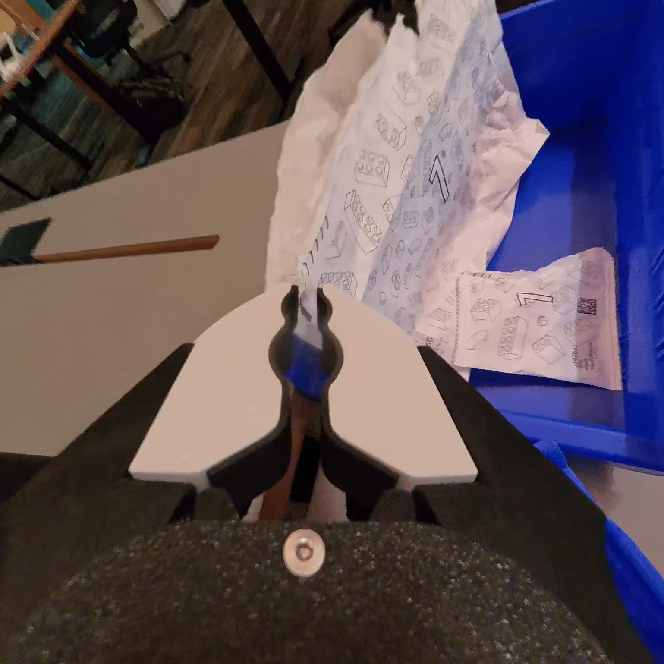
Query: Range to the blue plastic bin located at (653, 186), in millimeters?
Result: 208
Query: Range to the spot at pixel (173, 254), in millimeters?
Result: 411
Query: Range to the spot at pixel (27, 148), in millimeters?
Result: 4394
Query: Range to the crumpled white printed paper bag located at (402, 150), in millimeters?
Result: 174
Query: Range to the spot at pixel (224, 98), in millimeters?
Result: 2314
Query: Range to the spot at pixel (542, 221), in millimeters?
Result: 288
